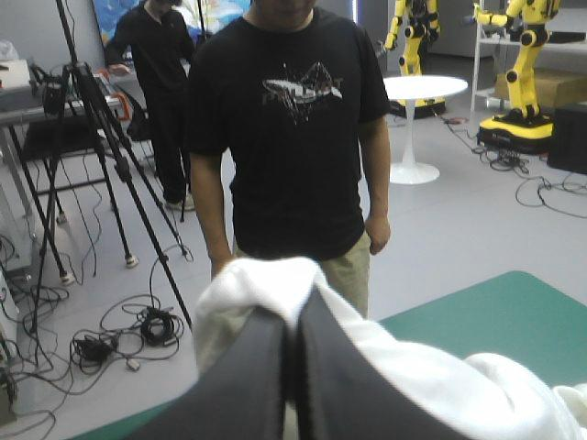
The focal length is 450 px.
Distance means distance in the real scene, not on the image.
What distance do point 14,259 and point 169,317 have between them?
110.9 centimetres

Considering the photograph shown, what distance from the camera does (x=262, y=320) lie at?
95 millimetres

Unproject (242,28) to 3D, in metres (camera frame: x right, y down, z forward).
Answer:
(-0.093, -0.334, 0.900)

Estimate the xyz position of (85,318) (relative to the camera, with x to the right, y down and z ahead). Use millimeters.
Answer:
(-1016, 604, 2280)

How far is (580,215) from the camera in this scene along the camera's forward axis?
2.731 m

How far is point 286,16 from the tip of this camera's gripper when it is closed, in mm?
847

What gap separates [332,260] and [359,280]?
0.372 ft

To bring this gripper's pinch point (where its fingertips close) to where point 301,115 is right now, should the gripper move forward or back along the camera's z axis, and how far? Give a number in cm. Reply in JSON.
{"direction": "forward", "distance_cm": 81.0}

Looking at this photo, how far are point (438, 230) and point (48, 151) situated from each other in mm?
2209

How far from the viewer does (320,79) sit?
0.923 metres

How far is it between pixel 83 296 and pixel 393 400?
2.681 metres

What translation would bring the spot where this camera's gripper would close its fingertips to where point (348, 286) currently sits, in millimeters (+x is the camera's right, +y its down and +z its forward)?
(151, 198, 1049)

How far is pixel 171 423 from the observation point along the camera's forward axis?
6.2cm

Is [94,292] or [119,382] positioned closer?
[119,382]

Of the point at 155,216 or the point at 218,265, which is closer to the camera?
the point at 218,265

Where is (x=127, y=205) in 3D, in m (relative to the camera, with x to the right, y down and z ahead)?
(-1.225, 0.062, 3.428)

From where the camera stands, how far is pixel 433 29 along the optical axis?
4406mm

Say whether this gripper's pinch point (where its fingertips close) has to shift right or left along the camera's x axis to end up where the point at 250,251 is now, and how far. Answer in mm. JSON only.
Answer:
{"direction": "left", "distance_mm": 97}

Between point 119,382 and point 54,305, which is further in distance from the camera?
point 54,305

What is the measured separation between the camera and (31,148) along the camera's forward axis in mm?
2445

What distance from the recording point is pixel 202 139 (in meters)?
0.983

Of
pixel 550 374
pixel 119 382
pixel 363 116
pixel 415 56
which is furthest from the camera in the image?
pixel 415 56

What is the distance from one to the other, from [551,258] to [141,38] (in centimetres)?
253.5

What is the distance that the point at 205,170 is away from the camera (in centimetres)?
102.6

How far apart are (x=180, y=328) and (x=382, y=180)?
4.629 feet

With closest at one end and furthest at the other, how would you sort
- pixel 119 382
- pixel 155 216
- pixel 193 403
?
pixel 193 403
pixel 119 382
pixel 155 216

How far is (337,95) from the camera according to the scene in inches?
37.15
